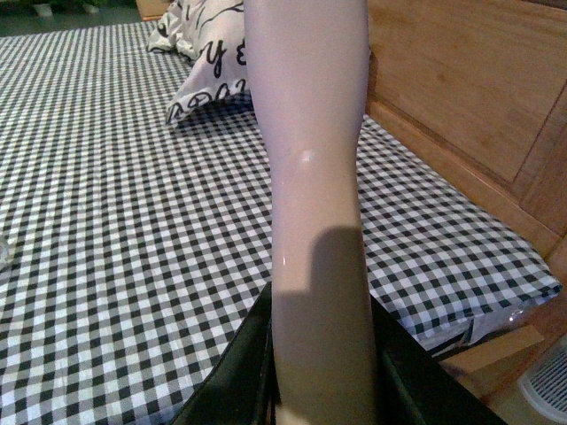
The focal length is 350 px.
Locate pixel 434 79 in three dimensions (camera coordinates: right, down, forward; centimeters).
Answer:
(23.6, -21.6, 54.9)

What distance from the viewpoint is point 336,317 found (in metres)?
0.075

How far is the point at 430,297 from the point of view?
379mm

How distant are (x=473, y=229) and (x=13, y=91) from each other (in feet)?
3.303

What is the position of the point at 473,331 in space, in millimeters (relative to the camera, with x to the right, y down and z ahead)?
(218, 132, 403)

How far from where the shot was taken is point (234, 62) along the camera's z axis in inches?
26.41

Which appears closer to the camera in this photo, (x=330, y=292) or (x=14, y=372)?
(x=330, y=292)

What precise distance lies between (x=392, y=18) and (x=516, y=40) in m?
0.247

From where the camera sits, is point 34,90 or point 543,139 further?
point 34,90

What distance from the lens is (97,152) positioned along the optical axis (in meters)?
0.615

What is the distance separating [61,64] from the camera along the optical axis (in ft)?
3.205

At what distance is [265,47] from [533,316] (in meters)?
0.511

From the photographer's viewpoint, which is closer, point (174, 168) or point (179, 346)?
point (179, 346)

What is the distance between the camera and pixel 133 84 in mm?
858

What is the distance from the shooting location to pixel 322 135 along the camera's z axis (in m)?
0.090

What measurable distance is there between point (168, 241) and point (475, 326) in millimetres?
378

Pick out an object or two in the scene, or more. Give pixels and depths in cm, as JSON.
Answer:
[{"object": "pale brush handle", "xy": [310, 177], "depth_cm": 8.6}]

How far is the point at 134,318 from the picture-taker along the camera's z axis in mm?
366
